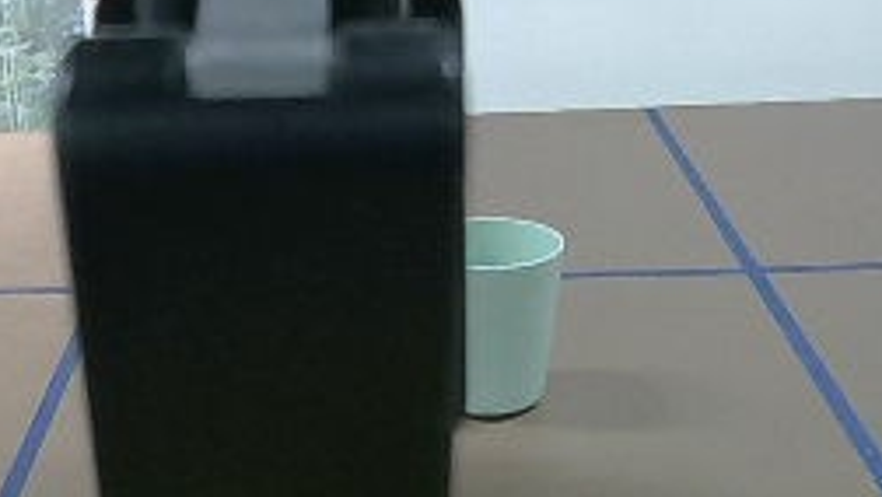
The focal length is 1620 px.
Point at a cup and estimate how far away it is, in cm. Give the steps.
Location: (509, 253)
Opposite edges: (514, 218), (514, 414)
Span in the image = 414 - 218 = 196 px
True span ≈ 10.1 cm
Distance from the camera = focal length · true span / span in the image = 1620 · 10.1 / 196 = 83.5 cm
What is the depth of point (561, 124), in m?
1.31
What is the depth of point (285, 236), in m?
0.11
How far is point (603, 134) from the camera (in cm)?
127.6
